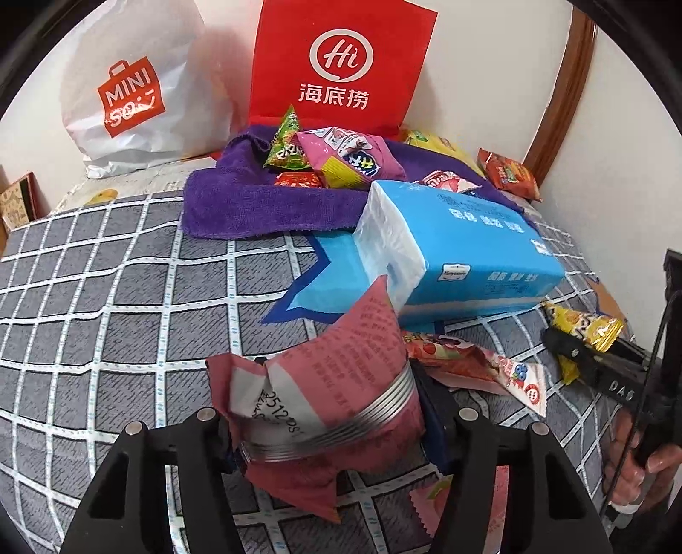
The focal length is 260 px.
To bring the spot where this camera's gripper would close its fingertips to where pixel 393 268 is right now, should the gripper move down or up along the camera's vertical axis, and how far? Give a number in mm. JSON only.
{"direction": "up", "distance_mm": 51}

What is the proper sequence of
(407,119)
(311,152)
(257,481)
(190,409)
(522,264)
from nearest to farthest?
(257,481) → (190,409) → (522,264) → (311,152) → (407,119)

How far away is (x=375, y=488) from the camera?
9.1cm

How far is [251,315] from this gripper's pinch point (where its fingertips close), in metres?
0.054

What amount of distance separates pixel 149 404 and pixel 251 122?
0.349 metres

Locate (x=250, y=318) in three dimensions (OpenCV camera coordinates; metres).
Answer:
(-0.047, 0.012, 0.140)

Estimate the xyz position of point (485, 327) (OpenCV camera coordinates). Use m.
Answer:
(0.109, 0.023, 0.169)

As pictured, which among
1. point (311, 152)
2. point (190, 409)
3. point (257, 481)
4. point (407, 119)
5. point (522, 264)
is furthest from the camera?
point (407, 119)

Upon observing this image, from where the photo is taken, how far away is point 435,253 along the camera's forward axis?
0.119 metres

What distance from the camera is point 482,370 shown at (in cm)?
12.5

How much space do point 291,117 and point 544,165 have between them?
2.195 feet

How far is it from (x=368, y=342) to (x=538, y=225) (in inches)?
17.64

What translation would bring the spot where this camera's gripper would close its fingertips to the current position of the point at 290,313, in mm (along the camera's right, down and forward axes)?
(-26, -25, 16)

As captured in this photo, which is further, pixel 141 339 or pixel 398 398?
pixel 141 339

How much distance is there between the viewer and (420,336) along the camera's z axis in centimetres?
13.5

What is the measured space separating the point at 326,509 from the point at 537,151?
0.811m

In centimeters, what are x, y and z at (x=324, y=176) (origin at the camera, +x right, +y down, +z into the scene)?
(-1.0, -9.5, 19.2)

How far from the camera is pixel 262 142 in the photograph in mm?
262

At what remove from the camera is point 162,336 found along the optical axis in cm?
12.0

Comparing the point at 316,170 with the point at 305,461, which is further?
the point at 316,170

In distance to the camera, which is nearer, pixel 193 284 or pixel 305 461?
pixel 305 461

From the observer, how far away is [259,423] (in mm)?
78

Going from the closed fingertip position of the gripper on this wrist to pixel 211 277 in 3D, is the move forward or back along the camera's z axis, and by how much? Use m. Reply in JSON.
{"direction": "forward", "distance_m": 0.022}

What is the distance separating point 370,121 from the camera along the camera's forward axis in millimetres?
314

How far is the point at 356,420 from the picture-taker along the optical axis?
3.02 inches

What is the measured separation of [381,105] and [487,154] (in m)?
0.330

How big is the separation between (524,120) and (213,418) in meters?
0.778
